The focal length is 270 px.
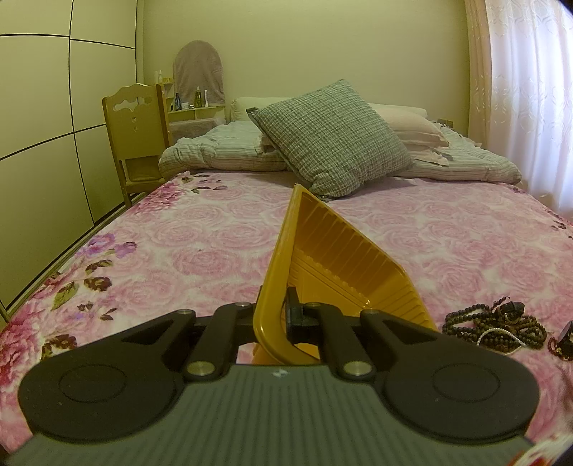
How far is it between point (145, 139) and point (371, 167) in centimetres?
109.7

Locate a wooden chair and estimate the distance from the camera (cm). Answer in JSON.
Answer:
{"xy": [136, 133], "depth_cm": 117.7}

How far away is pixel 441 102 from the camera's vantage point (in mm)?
1809

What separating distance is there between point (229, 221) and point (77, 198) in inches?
53.07

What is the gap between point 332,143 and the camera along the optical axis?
730mm

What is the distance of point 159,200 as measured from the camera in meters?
0.716

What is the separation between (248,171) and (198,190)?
0.774ft

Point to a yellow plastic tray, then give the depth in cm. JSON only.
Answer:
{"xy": [340, 258], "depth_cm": 36.4}

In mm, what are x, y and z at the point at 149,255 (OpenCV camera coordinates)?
(-246, 55, 460)

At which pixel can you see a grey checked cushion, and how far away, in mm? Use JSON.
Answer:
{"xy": [333, 140], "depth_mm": 732}

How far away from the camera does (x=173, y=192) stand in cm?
77.5

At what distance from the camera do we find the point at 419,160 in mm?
885

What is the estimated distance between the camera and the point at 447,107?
1.819 m

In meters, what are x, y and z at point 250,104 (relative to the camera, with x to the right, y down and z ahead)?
(-0.215, -0.915, 1.849)

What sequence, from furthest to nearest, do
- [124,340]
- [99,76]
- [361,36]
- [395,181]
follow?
[361,36] > [99,76] > [395,181] > [124,340]

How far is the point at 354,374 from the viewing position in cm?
5.4

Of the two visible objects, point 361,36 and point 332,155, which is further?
point 361,36

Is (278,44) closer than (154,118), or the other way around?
(154,118)

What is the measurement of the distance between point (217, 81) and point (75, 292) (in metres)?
1.979

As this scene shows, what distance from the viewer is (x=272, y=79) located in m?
1.859
